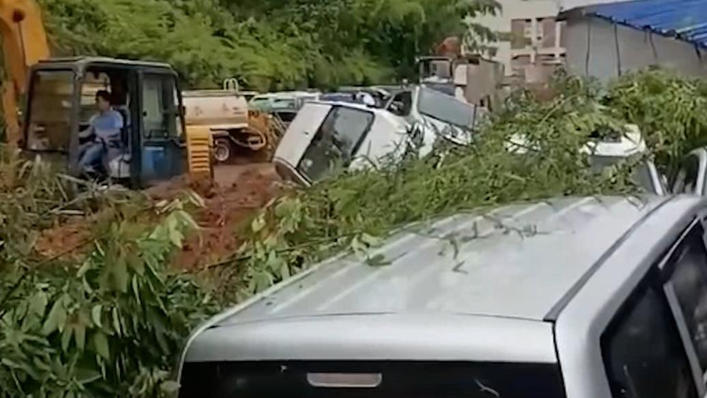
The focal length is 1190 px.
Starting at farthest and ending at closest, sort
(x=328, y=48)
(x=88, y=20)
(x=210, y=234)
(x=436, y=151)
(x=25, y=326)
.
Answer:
(x=328, y=48), (x=88, y=20), (x=436, y=151), (x=210, y=234), (x=25, y=326)

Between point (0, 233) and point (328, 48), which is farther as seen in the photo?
point (328, 48)

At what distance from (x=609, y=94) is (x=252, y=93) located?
19.4 m

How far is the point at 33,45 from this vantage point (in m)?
13.7

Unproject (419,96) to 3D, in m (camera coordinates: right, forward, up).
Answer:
(0.99, 17.91, 1.55)

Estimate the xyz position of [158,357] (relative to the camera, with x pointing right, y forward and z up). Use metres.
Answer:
(-0.53, 3.25, -0.43)

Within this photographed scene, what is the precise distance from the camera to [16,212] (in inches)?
139

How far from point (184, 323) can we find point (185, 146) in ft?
37.2

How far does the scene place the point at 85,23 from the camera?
22.5m

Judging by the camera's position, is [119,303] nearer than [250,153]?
Yes

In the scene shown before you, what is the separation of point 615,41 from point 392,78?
11.8 m

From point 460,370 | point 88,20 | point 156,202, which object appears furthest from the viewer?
point 88,20

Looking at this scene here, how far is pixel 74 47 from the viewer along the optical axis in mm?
21359

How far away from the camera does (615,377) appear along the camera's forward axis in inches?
101

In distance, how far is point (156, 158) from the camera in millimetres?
13484

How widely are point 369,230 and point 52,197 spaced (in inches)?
40.9

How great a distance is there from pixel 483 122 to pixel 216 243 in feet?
10.1

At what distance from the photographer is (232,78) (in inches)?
1067

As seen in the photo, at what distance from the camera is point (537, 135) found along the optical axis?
6742 mm

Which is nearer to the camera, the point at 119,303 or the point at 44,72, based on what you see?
the point at 119,303

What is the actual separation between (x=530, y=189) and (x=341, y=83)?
23682 millimetres

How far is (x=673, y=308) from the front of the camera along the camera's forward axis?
3.29 meters

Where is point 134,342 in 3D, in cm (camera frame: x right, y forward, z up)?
(-59, 320, -39)
